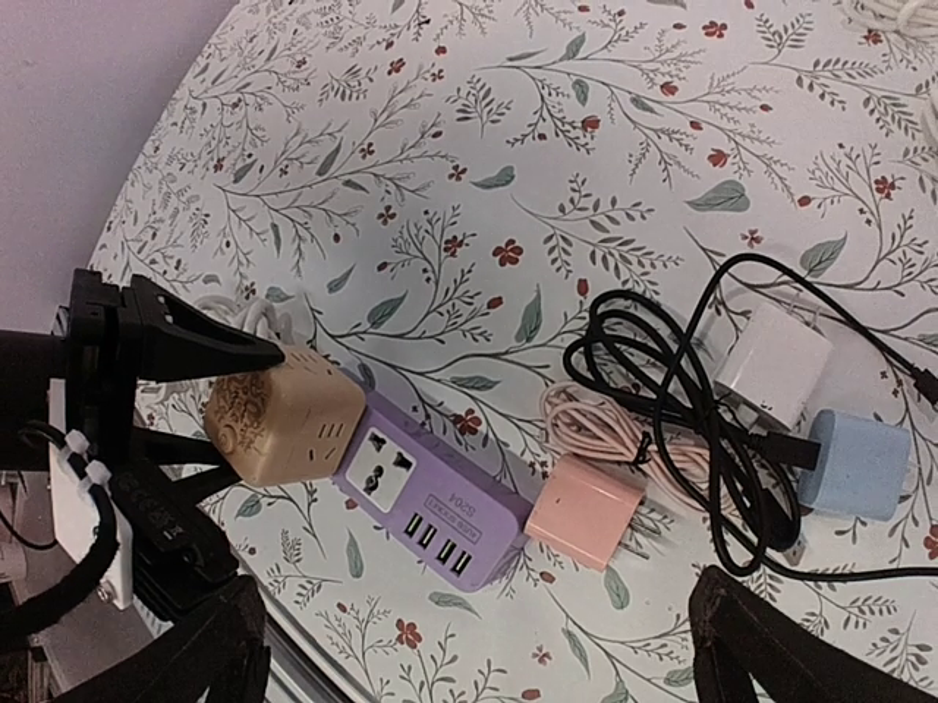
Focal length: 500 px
To pass between the pink charger at (x=586, y=513) and the white charger at (x=777, y=363) without going around either, which side of the pink charger at (x=586, y=513) should the fingers skim past, right or left?
right
Which vertical edge of the picture, left or right, is furthest from the blue charger at (x=862, y=466)?
left
Which way would a fan aimed from the pink charger at (x=586, y=513) at the blue charger at (x=862, y=466) push the air, left or right as seen by the camera?
right
If each half of the frame held a separate inventory, which half's inventory, left or right, would contain the white charger at (x=777, y=363)?
right
